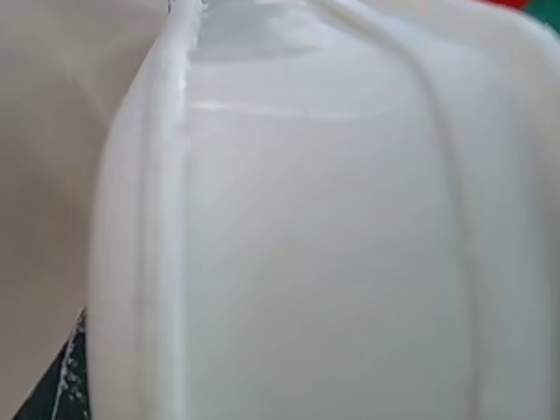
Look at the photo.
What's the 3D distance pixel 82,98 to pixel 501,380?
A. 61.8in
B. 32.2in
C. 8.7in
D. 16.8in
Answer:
C
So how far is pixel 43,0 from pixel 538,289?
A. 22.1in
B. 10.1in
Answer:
B
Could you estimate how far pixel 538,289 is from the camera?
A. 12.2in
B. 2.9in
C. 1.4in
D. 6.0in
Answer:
B
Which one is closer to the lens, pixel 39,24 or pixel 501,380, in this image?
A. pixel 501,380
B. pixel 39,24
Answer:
A
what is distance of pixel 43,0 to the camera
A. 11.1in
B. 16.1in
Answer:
A
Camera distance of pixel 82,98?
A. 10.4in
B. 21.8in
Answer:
A
